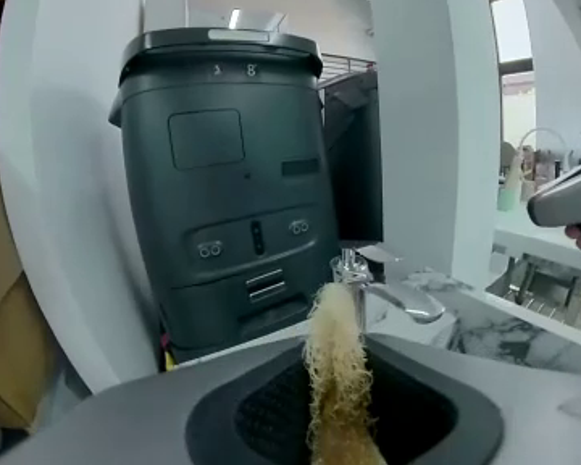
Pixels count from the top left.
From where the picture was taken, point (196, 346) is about 62.7 centimetres away.
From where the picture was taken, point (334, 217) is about 74.8 centimetres away.
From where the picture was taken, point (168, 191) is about 51.5 centimetres away.
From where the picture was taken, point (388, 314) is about 37.0 centimetres away.
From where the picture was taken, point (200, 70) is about 47.3 centimetres away.
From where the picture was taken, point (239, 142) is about 53.9 centimetres away.
